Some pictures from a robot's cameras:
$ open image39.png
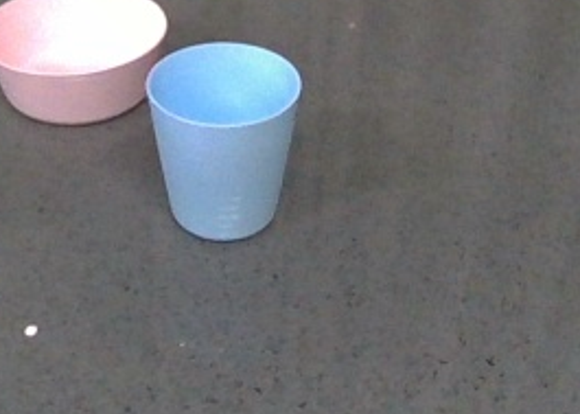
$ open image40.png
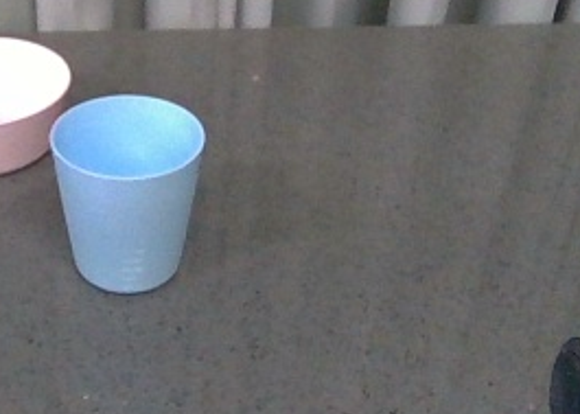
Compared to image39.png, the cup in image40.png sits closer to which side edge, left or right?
Left

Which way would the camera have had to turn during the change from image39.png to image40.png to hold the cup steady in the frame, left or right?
Left

